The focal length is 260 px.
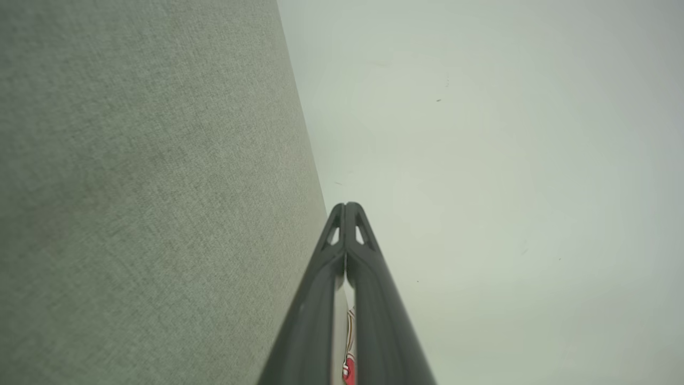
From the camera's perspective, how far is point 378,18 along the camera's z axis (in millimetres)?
388

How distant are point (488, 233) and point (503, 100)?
0.28 meters

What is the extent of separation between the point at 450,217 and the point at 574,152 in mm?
240

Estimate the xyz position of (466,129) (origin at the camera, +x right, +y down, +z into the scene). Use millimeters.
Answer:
(215, -131, 449)

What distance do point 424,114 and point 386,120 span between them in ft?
0.21

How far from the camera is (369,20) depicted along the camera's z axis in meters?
0.39

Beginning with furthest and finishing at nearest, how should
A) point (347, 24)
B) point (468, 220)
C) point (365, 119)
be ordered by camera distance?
point (468, 220)
point (365, 119)
point (347, 24)

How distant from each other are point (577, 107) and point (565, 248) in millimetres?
281

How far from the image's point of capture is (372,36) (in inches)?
15.68

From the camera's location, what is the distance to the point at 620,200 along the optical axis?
17.72 inches

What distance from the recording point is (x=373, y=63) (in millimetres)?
416

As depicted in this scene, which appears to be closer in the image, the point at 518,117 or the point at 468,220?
the point at 518,117

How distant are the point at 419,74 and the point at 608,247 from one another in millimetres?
512

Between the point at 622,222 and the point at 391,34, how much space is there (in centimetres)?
54.7

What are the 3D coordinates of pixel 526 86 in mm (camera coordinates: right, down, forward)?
(299, -194, 412)

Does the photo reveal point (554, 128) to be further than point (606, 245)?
No

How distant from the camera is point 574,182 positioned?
1.507 feet

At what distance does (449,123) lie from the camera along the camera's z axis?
0.45 m

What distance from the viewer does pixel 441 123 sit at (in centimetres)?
44.7

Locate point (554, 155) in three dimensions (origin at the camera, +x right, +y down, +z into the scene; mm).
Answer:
(377, -88, 450)

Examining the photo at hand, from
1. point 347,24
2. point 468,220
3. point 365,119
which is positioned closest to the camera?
point 347,24

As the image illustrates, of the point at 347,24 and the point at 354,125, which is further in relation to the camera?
the point at 354,125

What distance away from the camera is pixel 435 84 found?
1.369 feet
